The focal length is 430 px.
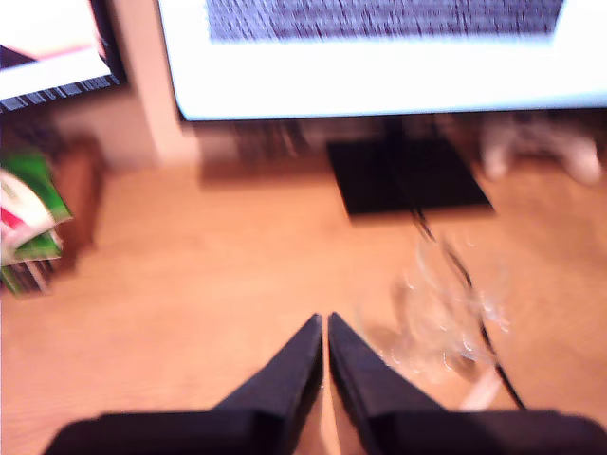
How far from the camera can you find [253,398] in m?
0.084

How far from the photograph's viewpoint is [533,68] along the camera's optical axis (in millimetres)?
455

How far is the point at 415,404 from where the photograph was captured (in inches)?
3.15

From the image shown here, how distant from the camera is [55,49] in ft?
1.283

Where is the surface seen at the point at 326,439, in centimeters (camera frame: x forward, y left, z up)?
(32.8, -1.0, -15.5)

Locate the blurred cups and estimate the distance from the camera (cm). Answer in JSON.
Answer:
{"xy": [447, 318], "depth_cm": 41.7}

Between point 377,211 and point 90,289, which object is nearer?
point 90,289

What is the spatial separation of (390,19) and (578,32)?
20.1 cm

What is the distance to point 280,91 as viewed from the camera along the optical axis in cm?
42.7

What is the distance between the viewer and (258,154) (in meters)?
0.599

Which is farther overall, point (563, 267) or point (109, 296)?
point (563, 267)

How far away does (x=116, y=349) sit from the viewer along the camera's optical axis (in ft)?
1.234

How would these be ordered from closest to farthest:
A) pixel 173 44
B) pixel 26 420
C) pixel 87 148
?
pixel 26 420, pixel 173 44, pixel 87 148

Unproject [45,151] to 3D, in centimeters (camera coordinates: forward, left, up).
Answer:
(50.0, 31.1, 9.9)

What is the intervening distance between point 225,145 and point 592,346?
48.1 cm

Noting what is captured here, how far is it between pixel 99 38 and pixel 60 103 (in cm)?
7.4

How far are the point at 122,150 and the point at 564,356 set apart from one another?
0.547 metres

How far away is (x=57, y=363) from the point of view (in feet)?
1.190
